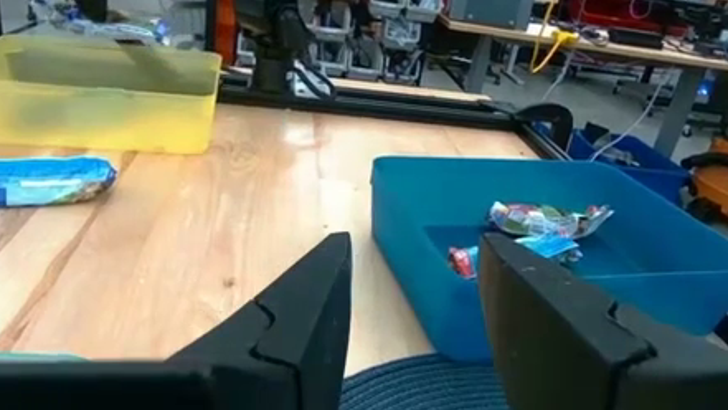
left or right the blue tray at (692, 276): right
